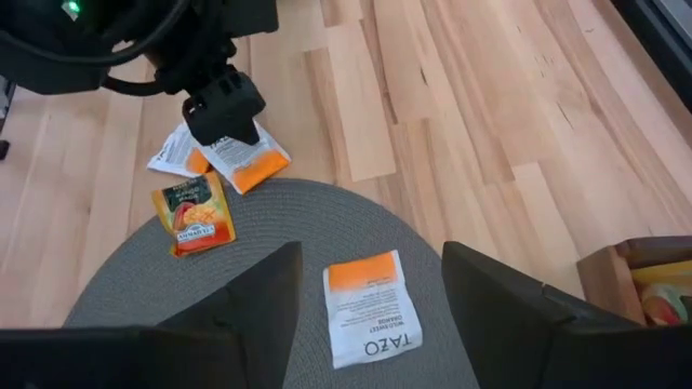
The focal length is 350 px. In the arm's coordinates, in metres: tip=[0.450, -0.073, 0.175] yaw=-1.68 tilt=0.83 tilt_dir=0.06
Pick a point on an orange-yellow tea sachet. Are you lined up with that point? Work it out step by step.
Orange-yellow tea sachet: pixel (190, 204)
Spot straight below the gripper: (399, 320)
Gap right in the picture ≈ -0.190 m
Gap up in the picture ≈ 0.108 m
Picture right, in the arm's axes = (cos(yaw), sin(yaw)) = (cos(-1.68), sin(-1.68)) = (-0.109, -0.994)
Picture up, in the arm's axes = (-sin(yaw), cos(yaw)) = (0.994, -0.109)
Move = gap right · picture right + gap up · picture up = -0.190 · (-0.109, -0.994) + 0.108 · (0.994, -0.109) = (0.128, 0.177) m
New position = tip + move = (0.450, -0.073) + (0.128, 0.177) = (0.578, 0.104) m
Distance to move = √(0.128² + 0.177²) = 0.218 m
Lined up (within 0.02 m)? 0.218 ≥ 0.02, so no
